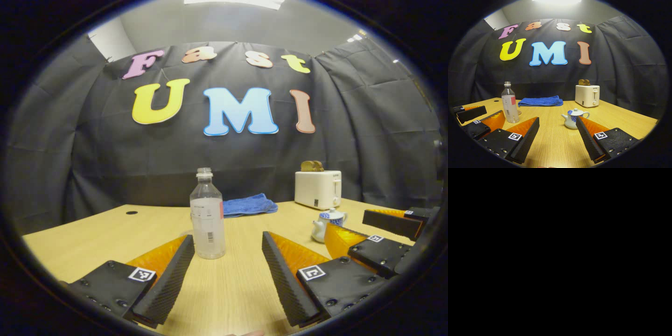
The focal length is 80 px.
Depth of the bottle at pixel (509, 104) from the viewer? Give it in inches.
9.4 inches
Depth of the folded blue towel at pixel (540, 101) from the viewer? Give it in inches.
21.5 inches
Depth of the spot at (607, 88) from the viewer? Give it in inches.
26.9 inches
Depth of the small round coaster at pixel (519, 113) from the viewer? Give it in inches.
13.8 inches
